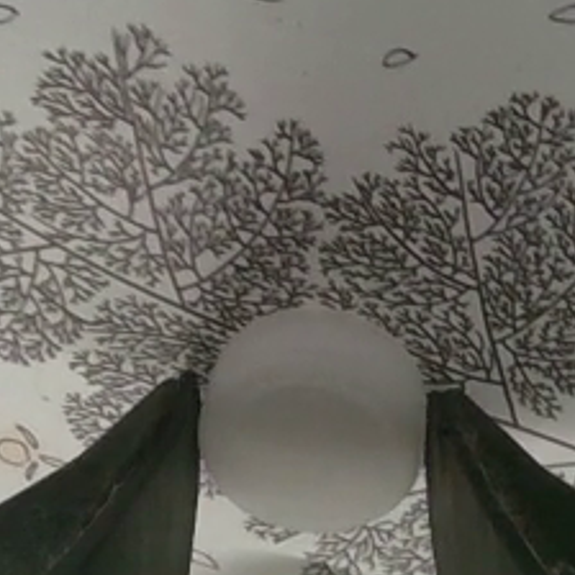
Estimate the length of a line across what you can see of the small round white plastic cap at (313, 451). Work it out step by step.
Real span ~ 3.2 cm
Edges: (313, 306), (313, 530)
Span in pixels = 530 - 306 = 224 px
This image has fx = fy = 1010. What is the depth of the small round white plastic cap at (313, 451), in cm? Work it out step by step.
Depth = focal length * real span / span in pixels = 1010 * 3.2 / 224 = 14.4 cm
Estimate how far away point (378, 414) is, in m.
0.138
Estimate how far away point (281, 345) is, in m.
0.139
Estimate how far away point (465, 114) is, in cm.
12.7
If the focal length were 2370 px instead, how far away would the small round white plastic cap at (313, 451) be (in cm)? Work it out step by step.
Depth = focal length * real span / span in pixels = 2370 * 3.2 / 224 = 33.9 cm
